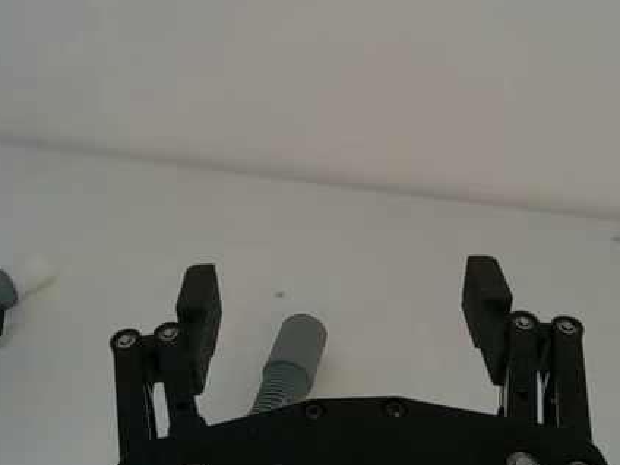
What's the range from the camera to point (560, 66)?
about 40 cm

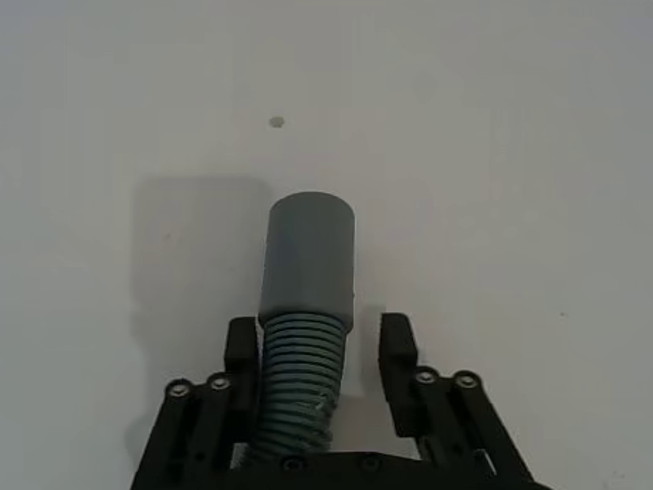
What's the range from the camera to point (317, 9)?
about 23 cm

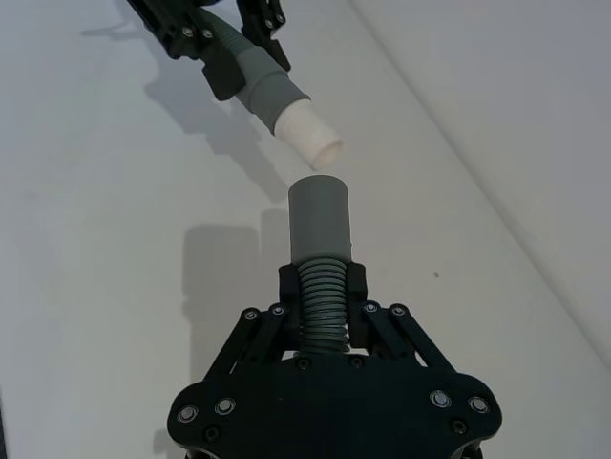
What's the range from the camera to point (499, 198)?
about 44 cm

